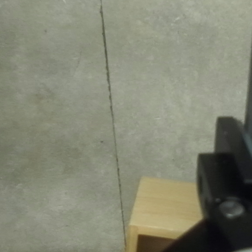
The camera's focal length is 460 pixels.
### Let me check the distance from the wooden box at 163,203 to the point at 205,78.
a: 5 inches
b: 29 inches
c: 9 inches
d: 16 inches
a: 5 inches

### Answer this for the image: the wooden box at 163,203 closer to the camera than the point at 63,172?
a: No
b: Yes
b: Yes

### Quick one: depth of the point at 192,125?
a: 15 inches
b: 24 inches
a: 15 inches

